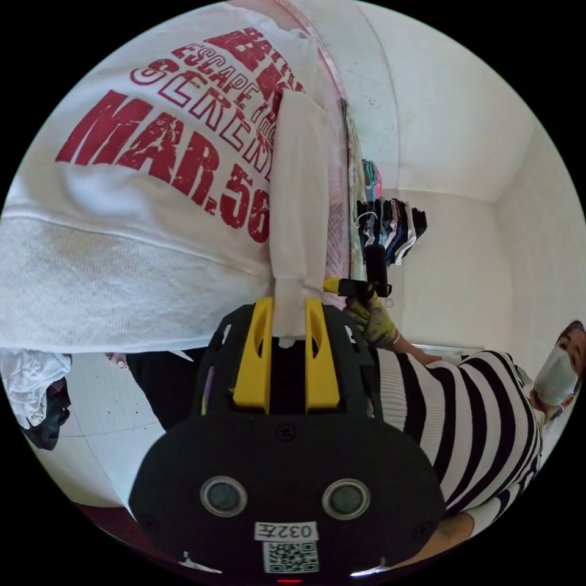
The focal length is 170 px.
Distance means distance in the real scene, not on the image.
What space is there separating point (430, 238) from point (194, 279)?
7.098ft

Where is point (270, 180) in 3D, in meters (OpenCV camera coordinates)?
(-0.025, -0.121, 0.151)

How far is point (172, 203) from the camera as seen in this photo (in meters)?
0.072

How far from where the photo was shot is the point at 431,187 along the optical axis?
1.411 meters

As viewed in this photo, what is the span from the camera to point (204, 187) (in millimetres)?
91

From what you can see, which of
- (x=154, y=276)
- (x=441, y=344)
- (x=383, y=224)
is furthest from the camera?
(x=441, y=344)

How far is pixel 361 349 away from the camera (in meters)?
0.081

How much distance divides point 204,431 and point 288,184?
20.3 centimetres

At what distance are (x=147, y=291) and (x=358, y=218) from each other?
86.5cm

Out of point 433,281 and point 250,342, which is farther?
point 433,281

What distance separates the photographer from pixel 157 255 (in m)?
0.070

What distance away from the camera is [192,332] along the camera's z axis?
101 millimetres

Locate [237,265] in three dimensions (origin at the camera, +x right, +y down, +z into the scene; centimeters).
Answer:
(-4.4, -2.6, 12.6)

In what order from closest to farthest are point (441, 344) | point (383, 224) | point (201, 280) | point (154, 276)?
point (154, 276) < point (201, 280) < point (383, 224) < point (441, 344)

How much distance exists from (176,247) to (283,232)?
4.17 inches

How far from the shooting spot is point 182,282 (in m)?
0.088

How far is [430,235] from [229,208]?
2146 millimetres

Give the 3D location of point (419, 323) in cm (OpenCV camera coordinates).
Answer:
(126.8, 24.9, 147.0)

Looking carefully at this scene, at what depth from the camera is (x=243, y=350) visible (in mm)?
80

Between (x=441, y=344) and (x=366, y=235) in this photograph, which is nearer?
(x=366, y=235)

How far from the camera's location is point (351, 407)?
2.25 inches

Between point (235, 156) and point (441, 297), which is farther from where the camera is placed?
point (441, 297)

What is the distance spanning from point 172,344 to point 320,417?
94mm
